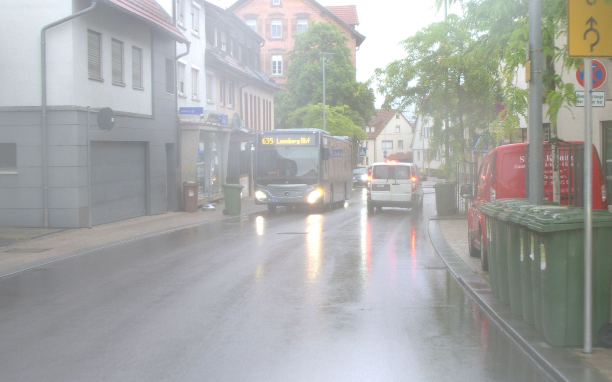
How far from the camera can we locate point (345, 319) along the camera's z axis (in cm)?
1110

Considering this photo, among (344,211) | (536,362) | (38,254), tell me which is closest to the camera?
(536,362)

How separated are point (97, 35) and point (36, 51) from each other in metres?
1.75

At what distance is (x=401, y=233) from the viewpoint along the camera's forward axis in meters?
39.2

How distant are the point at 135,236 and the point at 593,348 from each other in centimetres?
1714

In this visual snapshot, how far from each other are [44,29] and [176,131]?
10.7m

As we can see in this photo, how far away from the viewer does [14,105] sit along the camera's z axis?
26.6 meters

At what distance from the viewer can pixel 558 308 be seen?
8.72 meters

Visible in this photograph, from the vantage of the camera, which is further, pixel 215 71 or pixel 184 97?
pixel 215 71

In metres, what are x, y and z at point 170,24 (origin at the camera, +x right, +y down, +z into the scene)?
(-4.14, -4.99, 33.73)

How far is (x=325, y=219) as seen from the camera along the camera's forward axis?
3301cm

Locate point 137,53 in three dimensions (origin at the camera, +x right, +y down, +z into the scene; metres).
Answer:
(-4.85, -3.89, 31.83)

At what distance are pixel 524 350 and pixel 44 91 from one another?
19461 mm

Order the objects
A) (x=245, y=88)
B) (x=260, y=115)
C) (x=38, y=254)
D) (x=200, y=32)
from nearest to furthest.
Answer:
(x=38, y=254) < (x=200, y=32) < (x=245, y=88) < (x=260, y=115)

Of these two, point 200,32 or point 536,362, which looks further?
point 200,32

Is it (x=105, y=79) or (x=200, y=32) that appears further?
(x=200, y=32)

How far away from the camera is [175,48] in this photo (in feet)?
121

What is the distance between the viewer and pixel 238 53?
55021 millimetres

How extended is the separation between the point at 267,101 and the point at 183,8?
1000 inches

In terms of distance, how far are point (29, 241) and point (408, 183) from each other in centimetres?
1890

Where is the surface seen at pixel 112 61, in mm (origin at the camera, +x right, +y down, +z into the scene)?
(-5106, -3327, 29208)

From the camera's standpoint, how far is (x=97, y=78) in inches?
1086

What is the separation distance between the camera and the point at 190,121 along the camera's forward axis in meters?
40.2
